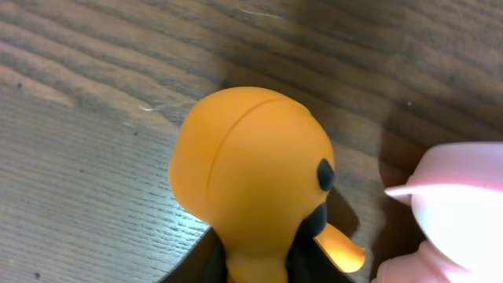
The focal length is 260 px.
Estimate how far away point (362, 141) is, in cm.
13.5
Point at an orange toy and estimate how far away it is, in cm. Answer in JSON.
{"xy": [252, 164], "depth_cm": 7.3}
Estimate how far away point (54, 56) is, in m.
0.129
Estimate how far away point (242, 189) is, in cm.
7.3
